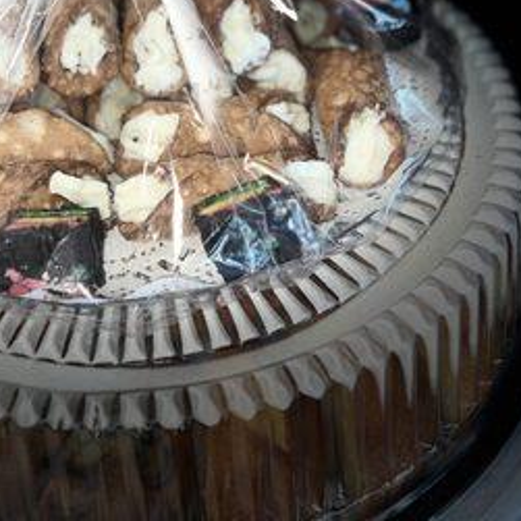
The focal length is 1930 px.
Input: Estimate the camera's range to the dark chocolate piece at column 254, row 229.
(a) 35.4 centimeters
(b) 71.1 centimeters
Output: (b)
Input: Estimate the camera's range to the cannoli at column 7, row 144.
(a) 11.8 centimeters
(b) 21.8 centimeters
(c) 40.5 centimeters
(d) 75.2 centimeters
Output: (d)
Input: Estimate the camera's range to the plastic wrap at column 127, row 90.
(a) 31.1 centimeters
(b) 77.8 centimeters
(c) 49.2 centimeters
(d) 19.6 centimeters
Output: (b)
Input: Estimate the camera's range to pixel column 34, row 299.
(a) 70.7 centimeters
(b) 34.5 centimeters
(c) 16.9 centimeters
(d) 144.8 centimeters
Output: (a)
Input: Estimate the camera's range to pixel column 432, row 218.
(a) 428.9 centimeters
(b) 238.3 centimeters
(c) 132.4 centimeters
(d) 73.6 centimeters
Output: (d)
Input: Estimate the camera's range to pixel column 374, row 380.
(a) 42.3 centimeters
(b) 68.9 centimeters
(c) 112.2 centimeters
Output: (b)
